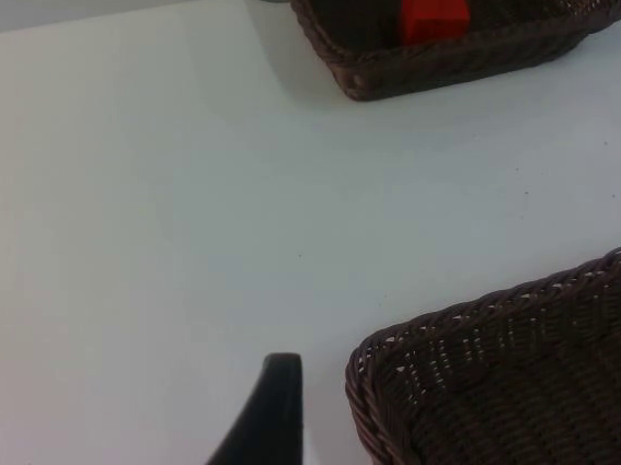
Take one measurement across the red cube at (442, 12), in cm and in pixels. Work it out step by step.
True size ≈ 5.8 cm
Edges: (401, 12), (469, 12)
Apparent size = 469 − 401 = 68 px
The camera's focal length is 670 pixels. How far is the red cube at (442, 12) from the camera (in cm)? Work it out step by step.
Distance from the camera = focal length × true size / apparent size = 670 × 5.8 / 68 = 57.1 cm
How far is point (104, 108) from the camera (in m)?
0.604
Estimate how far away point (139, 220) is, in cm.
52.9
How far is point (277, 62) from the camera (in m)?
0.641
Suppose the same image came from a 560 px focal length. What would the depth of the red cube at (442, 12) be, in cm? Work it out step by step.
Distance from the camera = focal length × true size / apparent size = 560 × 5.8 / 68 = 47.8 cm
